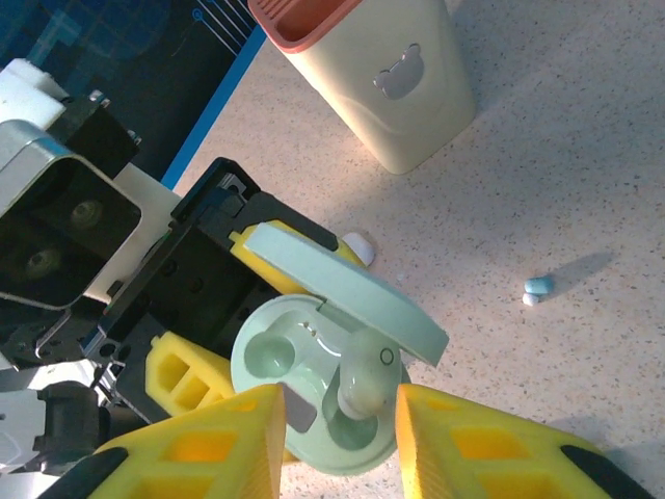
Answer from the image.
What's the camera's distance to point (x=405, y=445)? Around 0.08 m.
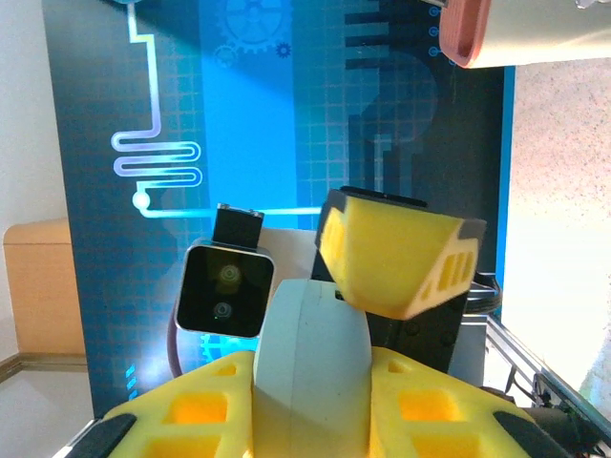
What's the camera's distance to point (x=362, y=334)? Around 0.09 m.
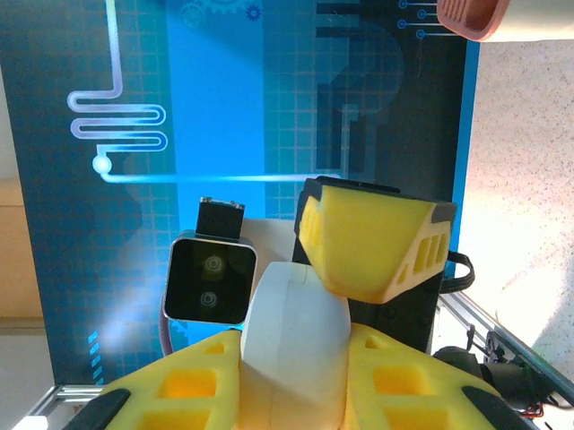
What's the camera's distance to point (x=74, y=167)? Around 0.75 m.
